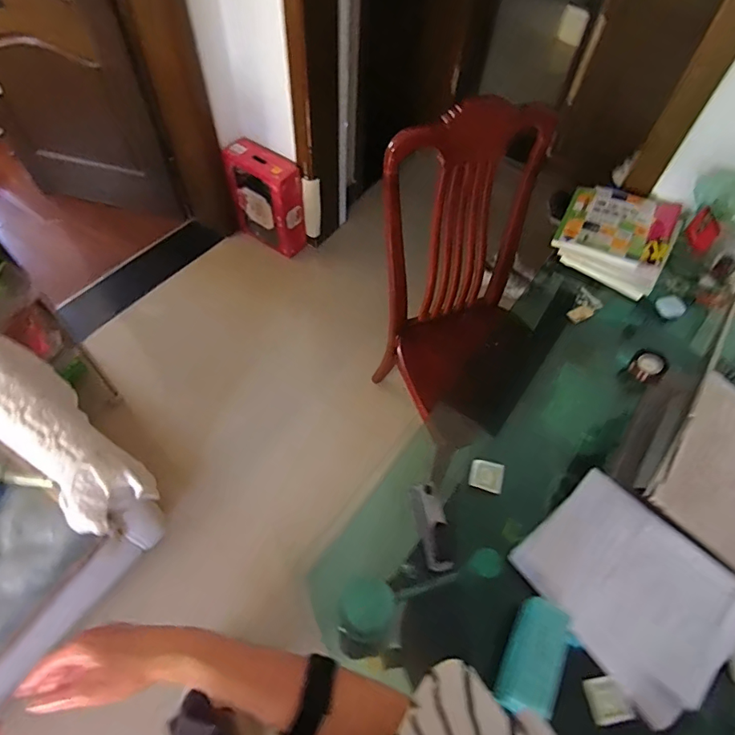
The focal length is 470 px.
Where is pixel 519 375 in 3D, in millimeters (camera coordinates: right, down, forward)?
(444, 22, 1382)

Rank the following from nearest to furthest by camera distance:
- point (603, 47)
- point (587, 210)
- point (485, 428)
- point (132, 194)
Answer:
1. point (587, 210)
2. point (485, 428)
3. point (603, 47)
4. point (132, 194)

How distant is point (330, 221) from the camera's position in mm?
2193

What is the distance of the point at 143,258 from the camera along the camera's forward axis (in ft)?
6.972

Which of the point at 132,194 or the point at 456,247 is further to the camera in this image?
the point at 132,194

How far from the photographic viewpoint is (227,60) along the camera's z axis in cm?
175.1

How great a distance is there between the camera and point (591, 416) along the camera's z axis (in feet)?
3.668

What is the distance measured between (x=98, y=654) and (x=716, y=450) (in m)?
0.955

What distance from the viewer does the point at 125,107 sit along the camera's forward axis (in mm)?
1992

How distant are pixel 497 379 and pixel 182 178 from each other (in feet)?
5.500

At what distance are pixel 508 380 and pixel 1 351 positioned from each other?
1328 millimetres

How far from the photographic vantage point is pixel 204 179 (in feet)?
6.949

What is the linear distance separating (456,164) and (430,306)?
427mm

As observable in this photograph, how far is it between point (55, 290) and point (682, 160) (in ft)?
8.685

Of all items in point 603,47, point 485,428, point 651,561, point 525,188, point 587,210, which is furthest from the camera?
point 603,47

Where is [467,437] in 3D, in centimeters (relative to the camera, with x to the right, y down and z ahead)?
(30.1, 21.2, 142.8)

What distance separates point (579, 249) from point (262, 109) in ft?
4.541

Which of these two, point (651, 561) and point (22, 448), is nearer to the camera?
point (651, 561)

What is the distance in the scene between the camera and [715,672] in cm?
64.7

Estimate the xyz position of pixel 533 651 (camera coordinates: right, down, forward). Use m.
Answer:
(0.217, 0.373, 0.620)

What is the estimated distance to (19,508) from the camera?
1.081 meters

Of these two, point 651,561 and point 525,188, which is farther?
point 525,188

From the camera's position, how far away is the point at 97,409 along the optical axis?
1702 mm
